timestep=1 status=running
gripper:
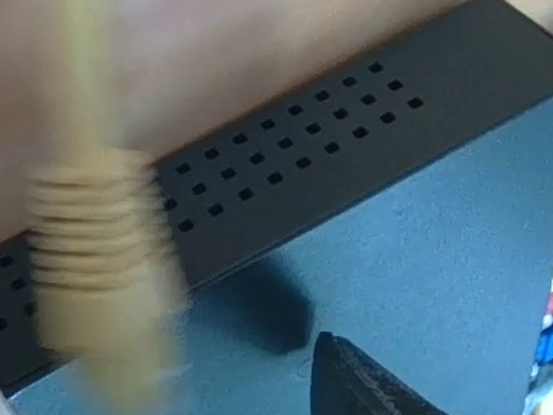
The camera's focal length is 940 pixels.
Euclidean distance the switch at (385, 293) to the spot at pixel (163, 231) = 43 mm.
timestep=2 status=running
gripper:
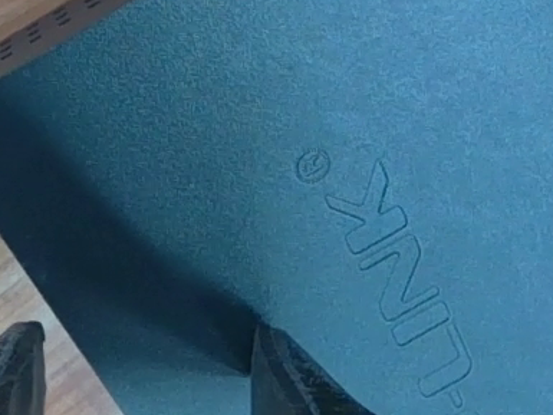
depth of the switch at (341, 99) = 141 mm.
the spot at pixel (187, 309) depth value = 146 mm.
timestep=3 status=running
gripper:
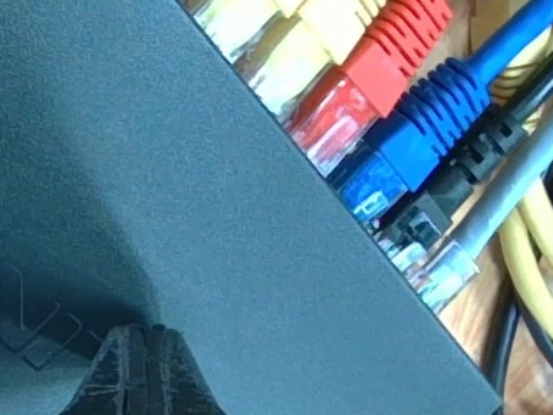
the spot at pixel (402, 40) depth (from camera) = 164 mm.
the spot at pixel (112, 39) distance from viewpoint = 130 mm.
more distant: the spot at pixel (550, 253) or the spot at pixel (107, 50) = The spot at pixel (550, 253).
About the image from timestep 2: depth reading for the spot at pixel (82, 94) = 131 mm.
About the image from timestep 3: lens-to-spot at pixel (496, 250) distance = 216 mm.
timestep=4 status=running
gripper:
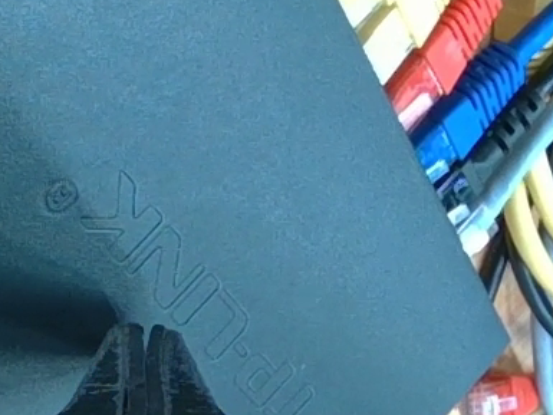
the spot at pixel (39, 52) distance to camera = 123 mm.
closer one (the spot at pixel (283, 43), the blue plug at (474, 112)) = The spot at pixel (283, 43).
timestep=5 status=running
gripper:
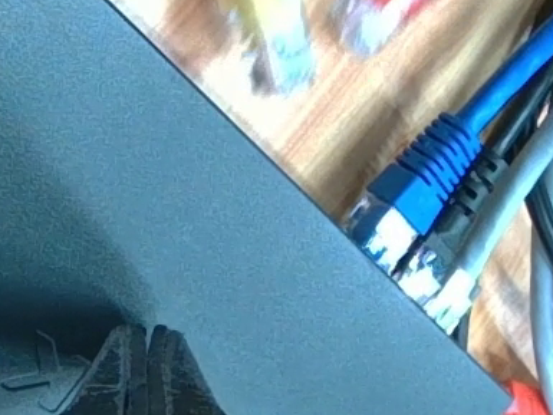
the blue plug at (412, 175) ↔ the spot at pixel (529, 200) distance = 47 mm.
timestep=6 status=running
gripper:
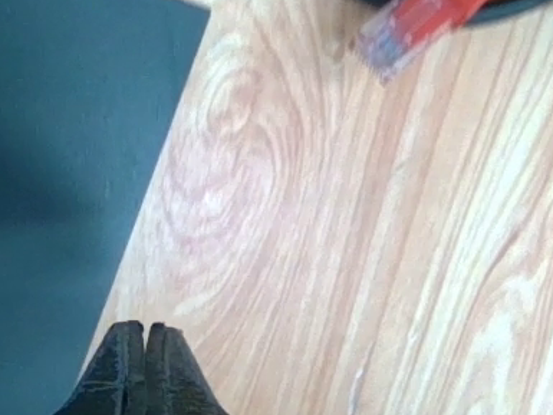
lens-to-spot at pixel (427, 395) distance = 243 mm.
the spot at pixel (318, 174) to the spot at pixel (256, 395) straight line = 56 mm.
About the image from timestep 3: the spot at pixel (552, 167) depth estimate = 207 mm.
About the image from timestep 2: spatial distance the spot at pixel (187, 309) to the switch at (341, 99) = 40 mm.
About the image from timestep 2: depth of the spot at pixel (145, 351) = 147 mm.
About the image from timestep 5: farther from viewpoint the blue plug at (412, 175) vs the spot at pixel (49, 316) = The blue plug at (412, 175).
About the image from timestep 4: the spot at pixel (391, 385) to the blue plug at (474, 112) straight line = 60 mm.
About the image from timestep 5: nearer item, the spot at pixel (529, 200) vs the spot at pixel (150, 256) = The spot at pixel (150, 256).
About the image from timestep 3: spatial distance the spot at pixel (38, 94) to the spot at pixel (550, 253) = 119 mm.
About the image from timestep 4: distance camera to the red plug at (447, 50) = 197 mm.
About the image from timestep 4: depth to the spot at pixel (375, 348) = 193 mm.
